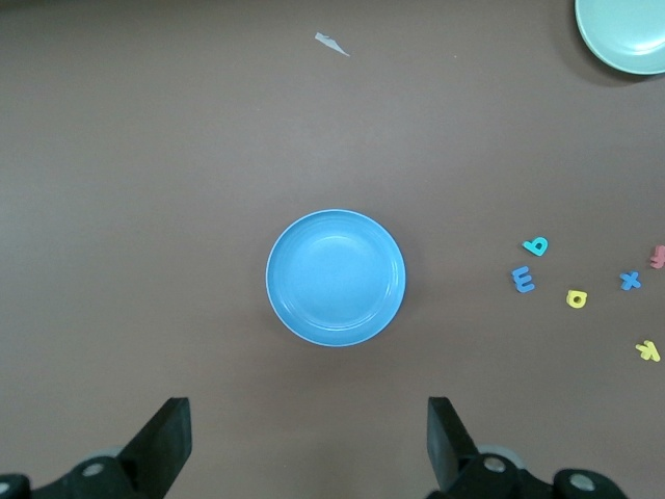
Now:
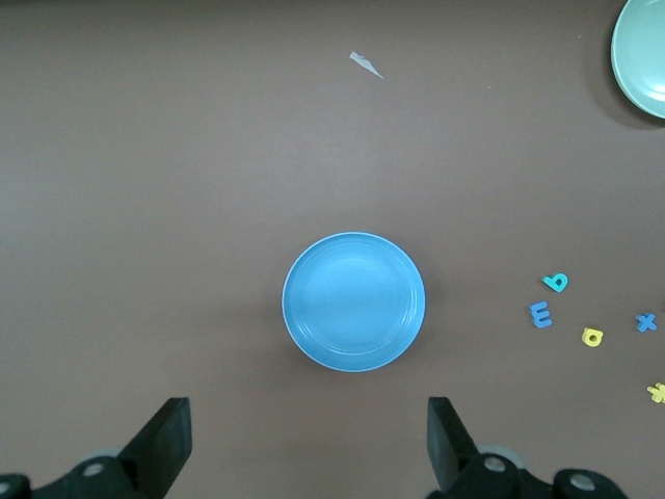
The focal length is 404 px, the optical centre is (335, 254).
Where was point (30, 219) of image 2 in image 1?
[23, 220]
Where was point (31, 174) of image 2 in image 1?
[20, 176]
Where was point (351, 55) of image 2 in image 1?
[316, 36]
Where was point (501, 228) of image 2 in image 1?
[477, 196]
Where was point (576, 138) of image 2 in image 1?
[546, 101]
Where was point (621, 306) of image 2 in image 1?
[604, 266]
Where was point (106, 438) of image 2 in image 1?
[111, 424]
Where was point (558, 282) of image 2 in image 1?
[538, 246]
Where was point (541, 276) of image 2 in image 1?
[521, 241]
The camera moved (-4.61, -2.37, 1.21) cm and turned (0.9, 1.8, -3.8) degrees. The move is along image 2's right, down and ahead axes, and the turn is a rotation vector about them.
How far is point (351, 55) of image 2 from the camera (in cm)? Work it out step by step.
Same point in image 1: (316, 36)
Lens distortion: small
Corrected for the turn = (316, 36) rotated by (-0.9, -1.8, 3.8) degrees = (318, 43)
Shift in x = 318 - 351 = -33 px
Pixels from centre = 318 - 335 = -17 px
Depth = (focal length * move right - pixels from centre * move ahead) / shift = (404 * (-4.61) - (-17) * 1.21) / (-33) = (-1862.44 - (-20.57)) / (-33) = -1841.87 / (-33) = 55.8 cm
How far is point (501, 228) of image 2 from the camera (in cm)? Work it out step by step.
Same point in image 1: (477, 196)
Lens distortion: small
Corrected for the turn = (477, 196) rotated by (-0.9, -1.8, 3.8) degrees = (466, 212)
Shift in x = 466 - 501 = -35 px
Pixels from centre = 466 - 335 = 131 px
Depth = (focal length * move right - pixels from centre * move ahead) / shift = (404 * (-4.61) - 131 * 1.21) / (-35) = (-1862.44 - 158.51) / (-35) = -2020.95 / (-35) = 57.7 cm
